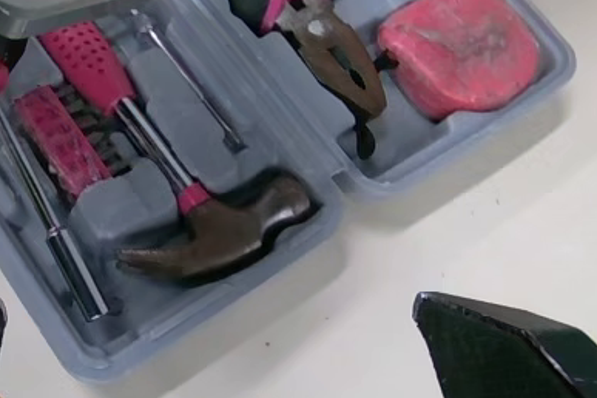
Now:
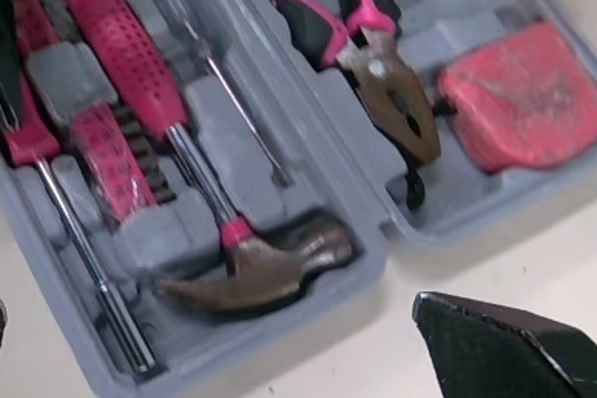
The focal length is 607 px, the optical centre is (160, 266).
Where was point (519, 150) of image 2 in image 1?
[461, 94]
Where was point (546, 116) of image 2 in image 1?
[484, 60]
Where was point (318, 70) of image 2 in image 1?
[259, 34]
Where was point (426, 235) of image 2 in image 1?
[381, 183]
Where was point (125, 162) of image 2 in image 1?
[75, 139]
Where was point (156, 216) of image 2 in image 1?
[112, 188]
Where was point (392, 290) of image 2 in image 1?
[354, 239]
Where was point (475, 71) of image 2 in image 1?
[412, 23]
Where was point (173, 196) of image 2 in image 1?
[127, 168]
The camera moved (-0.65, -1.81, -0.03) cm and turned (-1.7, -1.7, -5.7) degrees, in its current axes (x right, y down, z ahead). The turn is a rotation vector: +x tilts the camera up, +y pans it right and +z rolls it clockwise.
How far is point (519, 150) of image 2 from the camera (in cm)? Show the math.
In image 1: (461, 94)
Lens distortion: small
Without the rotation = (461, 94) rotated by (1.7, 1.7, 5.7) degrees = (503, 104)
Shift in y = 104 - 150 = -46 px
Pixels from centre = 104 - 266 = -162 px
Depth = (focal length * move down - pixels from centre * move ahead) / shift = (607 * (-1.81) - (-162) * (-0.03)) / (-46) = (-1098.67 - 4.86) / (-46) = -1103.53 / (-46) = 24.0 cm
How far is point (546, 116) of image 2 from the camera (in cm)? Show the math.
In image 1: (484, 60)
Lens distortion: small
Without the rotation = (484, 60) rotated by (1.7, 1.7, 5.7) degrees = (531, 71)
Shift in y = 71 - 116 = -45 px
Pixels from centre = 71 - 266 = -195 px
Depth = (focal length * move down - pixels from centre * move ahead) / shift = (607 * (-1.81) - (-195) * (-0.03)) / (-45) = (-1098.67 - 5.85) / (-45) = -1104.52 / (-45) = 24.5 cm
